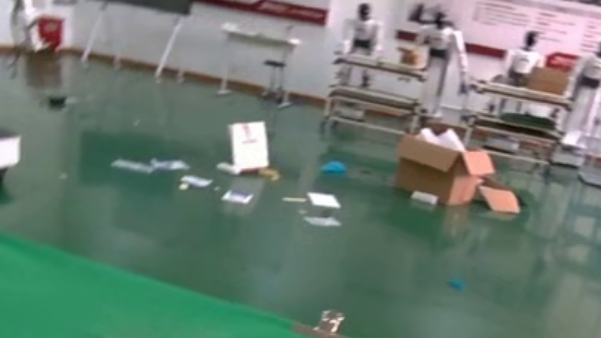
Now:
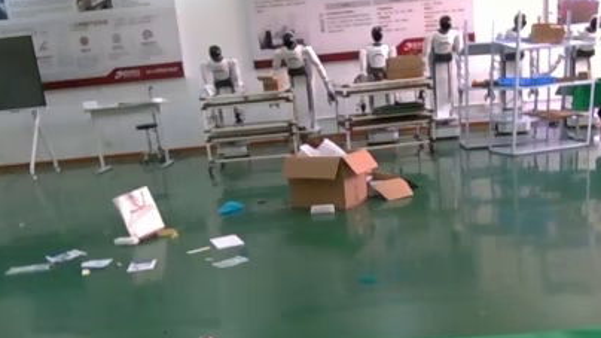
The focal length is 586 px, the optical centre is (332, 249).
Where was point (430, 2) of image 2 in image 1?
[596, 21]
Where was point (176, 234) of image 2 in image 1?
[276, 177]
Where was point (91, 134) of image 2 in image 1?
[221, 56]
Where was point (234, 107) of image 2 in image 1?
[364, 70]
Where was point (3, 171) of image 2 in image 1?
[132, 67]
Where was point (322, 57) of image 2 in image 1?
[467, 46]
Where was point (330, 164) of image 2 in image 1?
[447, 156]
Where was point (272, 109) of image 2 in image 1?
[401, 83]
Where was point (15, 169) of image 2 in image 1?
[143, 67]
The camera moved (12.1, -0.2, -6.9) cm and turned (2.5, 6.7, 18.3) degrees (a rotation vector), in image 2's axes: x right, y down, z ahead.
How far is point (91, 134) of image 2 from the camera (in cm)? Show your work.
Same point in image 1: (221, 56)
Lens distortion: small
With the camera's turn undone = (221, 56) rotated by (-2.5, -6.7, -18.3) degrees = (98, 134)
Shift in x = 98 - 91 = 7 px, too small to triangulate
Depth by eye: about 724.6 cm
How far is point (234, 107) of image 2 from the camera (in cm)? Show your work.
Same point in image 1: (364, 70)
Lens distortion: small
With the camera's turn undone = (364, 70) rotated by (-2.5, -6.7, -18.3) degrees = (243, 106)
Shift in x = 243 - 234 = 9 px, too small to triangulate
Depth by eye: about 694.0 cm
